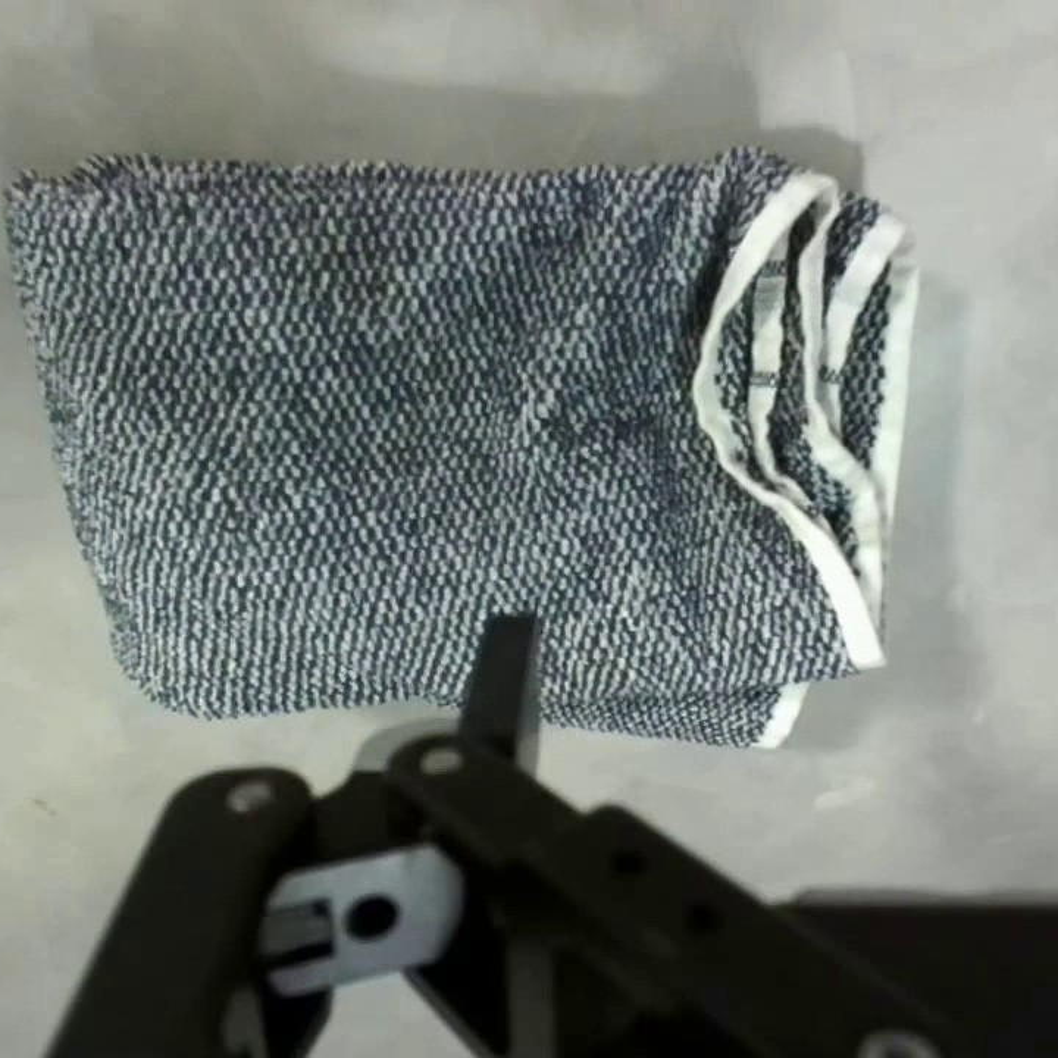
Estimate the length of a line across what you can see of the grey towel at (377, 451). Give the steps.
Actual size ≈ 20.6 cm
Edge pixels: (56, 455), (898, 445)
Size in pixels = √((898 - 56)² + (455 - 445)²) = 842 px
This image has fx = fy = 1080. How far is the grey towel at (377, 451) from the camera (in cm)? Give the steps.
Depth = focal length · actual size / size in pixels = 1080 · 20.6 / 842 = 26.4 cm
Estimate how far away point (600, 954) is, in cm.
8.6
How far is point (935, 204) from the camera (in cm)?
29.1
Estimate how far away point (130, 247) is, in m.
0.240
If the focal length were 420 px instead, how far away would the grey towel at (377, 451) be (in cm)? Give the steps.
Depth = focal length · actual size / size in pixels = 420 · 20.6 / 842 = 10.3 cm
